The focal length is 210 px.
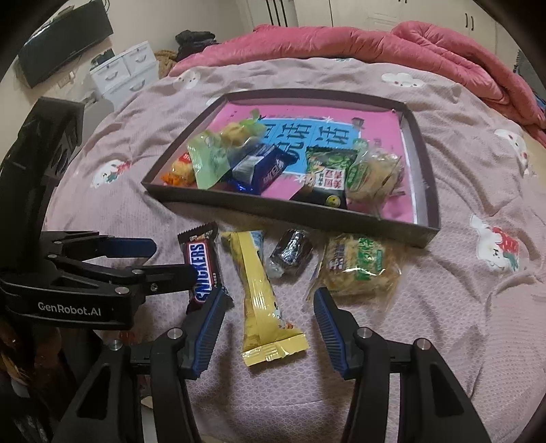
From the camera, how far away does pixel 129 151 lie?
12.74 inches

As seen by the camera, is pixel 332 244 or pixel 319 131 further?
pixel 319 131

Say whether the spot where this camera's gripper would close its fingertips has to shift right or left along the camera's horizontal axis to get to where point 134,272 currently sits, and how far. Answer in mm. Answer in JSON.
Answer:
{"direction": "left", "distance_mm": 76}

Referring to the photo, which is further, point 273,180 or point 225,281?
point 273,180

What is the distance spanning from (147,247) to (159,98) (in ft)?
1.674

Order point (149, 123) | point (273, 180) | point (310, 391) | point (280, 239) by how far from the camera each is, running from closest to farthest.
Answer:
point (310, 391)
point (280, 239)
point (273, 180)
point (149, 123)

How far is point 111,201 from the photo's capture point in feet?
0.815

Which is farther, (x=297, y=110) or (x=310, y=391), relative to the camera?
(x=297, y=110)

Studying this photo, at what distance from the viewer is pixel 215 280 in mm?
154

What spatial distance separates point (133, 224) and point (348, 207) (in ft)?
0.757

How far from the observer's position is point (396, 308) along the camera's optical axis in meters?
0.124

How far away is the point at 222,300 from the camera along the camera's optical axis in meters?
0.112

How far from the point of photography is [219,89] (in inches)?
14.12

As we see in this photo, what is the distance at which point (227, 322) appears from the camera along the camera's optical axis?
14.5 centimetres

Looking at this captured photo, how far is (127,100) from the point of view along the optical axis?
409 mm

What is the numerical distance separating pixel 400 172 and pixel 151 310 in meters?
0.249

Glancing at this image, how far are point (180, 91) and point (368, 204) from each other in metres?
0.578

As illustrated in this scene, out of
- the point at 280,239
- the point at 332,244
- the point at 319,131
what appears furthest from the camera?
the point at 319,131

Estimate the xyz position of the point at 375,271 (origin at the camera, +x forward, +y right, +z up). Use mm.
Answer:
(121, 67, -21)

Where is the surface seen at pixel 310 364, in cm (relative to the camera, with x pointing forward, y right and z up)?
(11.8, 2.6, -8.3)

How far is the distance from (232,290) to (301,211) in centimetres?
8.1

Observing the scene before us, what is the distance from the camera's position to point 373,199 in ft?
0.430

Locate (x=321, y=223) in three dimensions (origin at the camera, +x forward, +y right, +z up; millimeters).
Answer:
(159, 39, 12)

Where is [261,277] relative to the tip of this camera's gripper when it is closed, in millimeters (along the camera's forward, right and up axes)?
(3, -7, 12)

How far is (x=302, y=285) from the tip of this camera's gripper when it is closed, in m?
0.031

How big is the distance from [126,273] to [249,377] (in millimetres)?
102

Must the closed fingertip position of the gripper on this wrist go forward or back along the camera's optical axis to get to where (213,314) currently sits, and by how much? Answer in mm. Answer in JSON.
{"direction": "back", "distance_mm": 33}
